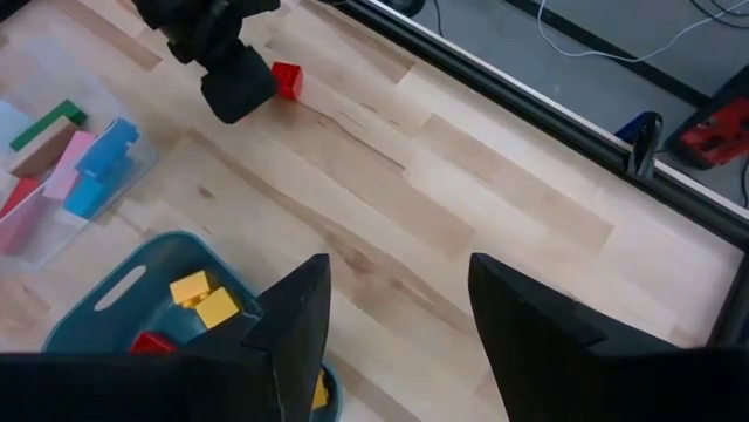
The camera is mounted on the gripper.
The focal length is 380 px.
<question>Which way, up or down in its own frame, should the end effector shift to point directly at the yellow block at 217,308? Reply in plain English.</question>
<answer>To aim directly at the yellow block at 217,308, the end effector must shift, in its own frame, down.</answer>
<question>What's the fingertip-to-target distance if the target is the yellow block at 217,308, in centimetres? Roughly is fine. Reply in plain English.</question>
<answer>It measures 27 centimeters.</answer>
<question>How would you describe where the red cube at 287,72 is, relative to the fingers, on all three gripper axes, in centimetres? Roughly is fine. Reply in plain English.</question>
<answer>About 11 centimeters left, 5 centimeters up and 35 centimeters forward.</answer>
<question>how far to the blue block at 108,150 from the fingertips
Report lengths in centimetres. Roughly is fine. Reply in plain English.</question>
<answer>37 centimeters, roughly.</answer>
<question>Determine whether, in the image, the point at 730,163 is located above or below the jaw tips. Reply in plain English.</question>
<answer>The point at 730,163 appears above the jaw tips in the image.</answer>
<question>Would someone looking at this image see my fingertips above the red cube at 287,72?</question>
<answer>No.</answer>
